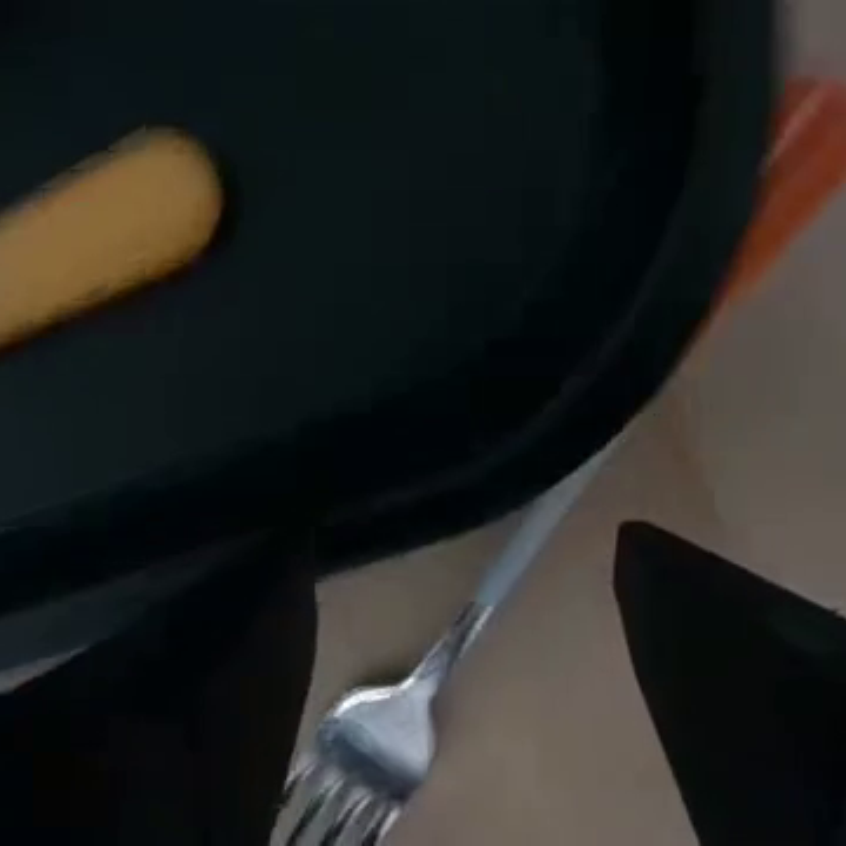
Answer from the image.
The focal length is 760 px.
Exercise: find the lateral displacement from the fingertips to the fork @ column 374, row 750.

left 1.8 cm

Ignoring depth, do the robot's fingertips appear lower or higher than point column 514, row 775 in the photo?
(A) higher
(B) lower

(A) higher

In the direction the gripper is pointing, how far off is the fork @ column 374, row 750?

1.7 cm

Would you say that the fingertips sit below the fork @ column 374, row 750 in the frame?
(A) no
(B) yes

(A) no

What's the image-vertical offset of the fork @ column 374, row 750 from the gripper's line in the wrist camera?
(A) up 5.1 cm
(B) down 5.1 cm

(B) down 5.1 cm

